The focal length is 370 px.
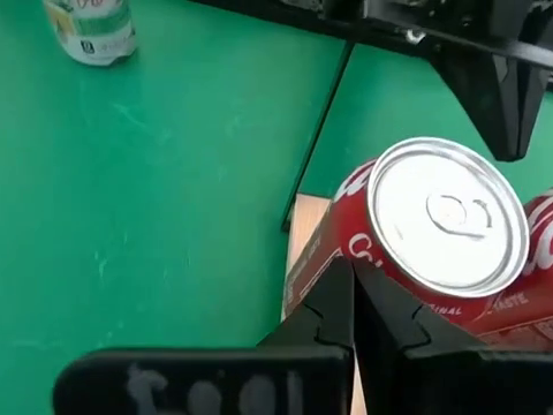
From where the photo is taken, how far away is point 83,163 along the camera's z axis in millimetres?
283

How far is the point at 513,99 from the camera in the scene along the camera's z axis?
0.175 m

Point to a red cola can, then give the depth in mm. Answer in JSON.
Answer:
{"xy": [432, 247], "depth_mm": 109}

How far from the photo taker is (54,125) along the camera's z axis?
0.293 metres

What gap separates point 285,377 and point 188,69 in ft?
1.124

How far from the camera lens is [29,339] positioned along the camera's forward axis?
228mm

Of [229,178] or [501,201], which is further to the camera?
[229,178]

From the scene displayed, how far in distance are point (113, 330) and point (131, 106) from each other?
6.80 inches

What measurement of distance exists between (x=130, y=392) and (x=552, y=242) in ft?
0.460

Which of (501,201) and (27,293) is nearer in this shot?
(501,201)

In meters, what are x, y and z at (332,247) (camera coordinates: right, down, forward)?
(0.019, 0.013, 0.126)

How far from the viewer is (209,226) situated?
0.276m

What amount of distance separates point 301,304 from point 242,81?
301 mm

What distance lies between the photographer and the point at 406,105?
1.192ft

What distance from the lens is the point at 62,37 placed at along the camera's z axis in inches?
11.77

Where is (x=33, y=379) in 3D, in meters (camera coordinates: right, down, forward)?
(-0.133, 0.095, 0.220)

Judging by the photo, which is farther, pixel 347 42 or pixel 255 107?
pixel 347 42

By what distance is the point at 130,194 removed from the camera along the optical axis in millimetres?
278
